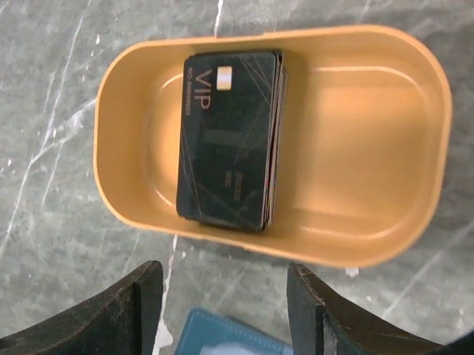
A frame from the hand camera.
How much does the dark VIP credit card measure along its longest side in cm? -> 8.9
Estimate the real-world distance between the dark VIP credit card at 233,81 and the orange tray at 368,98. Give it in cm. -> 6.8
